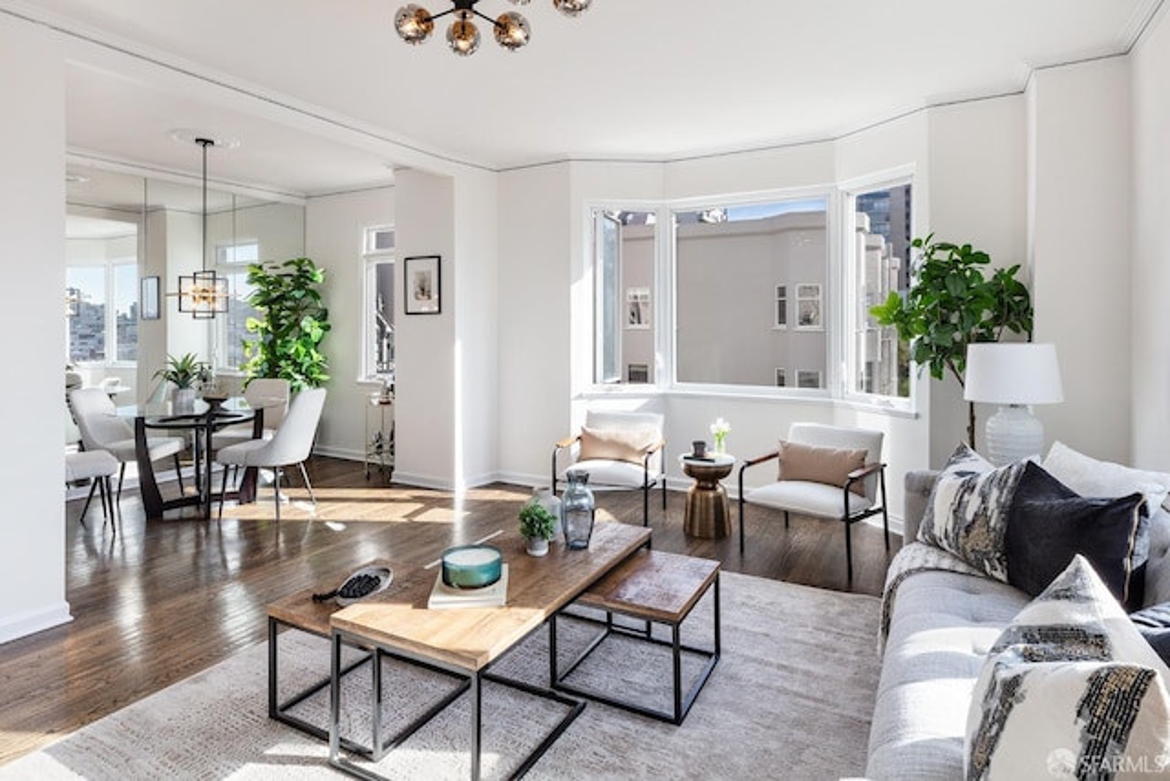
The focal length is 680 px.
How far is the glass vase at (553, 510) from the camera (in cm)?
273.8
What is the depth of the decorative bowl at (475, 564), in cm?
223.6
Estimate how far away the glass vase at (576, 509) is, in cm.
268.9
